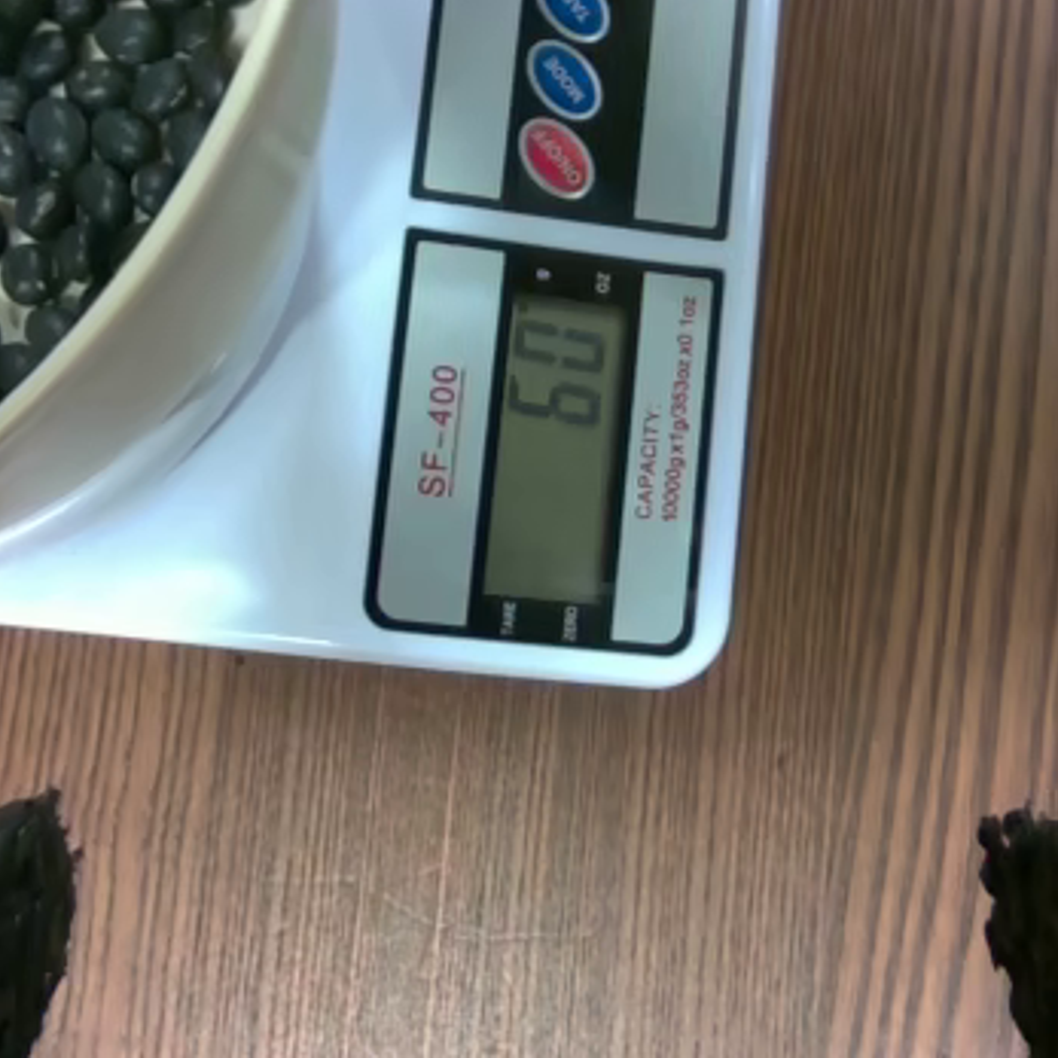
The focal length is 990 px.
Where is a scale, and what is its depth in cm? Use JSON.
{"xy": [452, 495], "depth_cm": 16.5}
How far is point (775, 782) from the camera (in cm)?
18.1
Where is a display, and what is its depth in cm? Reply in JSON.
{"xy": [556, 480], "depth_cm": 16.7}
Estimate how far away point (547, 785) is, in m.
0.182
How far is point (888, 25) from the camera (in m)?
0.189
